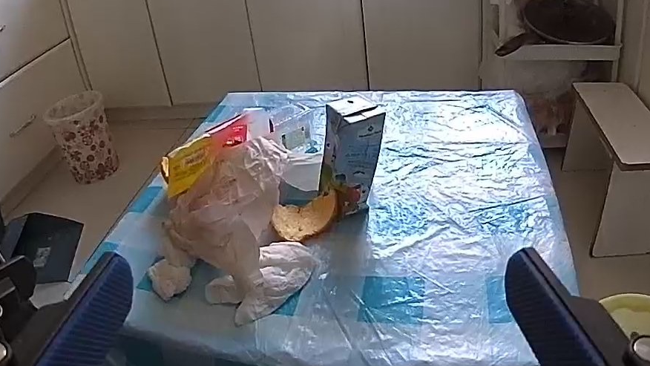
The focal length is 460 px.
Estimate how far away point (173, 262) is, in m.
0.419
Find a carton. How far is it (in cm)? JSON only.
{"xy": [353, 119], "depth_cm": 42.2}
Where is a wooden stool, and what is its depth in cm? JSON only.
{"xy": [613, 129], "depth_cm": 84.1}
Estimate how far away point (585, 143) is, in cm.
107.6
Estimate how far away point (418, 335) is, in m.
0.334
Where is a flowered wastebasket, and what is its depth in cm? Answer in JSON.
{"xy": [77, 122], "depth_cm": 129.0}
